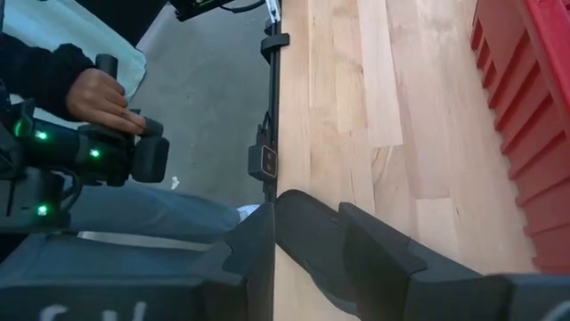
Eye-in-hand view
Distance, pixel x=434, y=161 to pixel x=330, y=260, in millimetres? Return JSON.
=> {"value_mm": 188}
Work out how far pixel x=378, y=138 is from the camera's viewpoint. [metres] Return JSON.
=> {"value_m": 0.419}
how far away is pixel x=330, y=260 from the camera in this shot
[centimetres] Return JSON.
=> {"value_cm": 35.7}
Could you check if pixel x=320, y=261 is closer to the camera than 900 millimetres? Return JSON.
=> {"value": true}
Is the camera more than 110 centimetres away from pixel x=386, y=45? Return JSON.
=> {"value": false}
